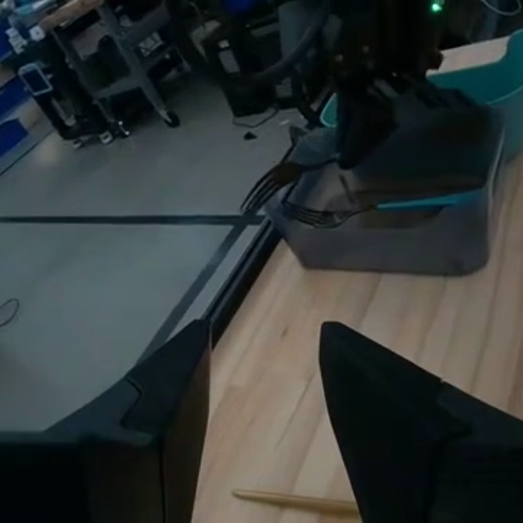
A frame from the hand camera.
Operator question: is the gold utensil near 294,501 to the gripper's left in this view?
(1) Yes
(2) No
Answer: (2)
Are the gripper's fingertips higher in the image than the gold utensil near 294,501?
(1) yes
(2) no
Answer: (1)
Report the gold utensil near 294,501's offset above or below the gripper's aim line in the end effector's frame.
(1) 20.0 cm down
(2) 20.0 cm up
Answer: (1)
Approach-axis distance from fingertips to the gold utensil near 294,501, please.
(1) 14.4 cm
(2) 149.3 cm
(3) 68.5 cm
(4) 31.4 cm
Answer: (1)
